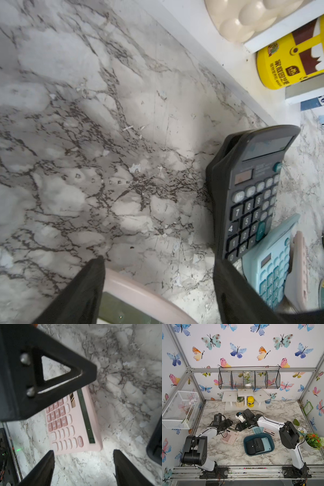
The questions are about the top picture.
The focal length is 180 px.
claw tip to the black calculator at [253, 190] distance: 5.6 inches
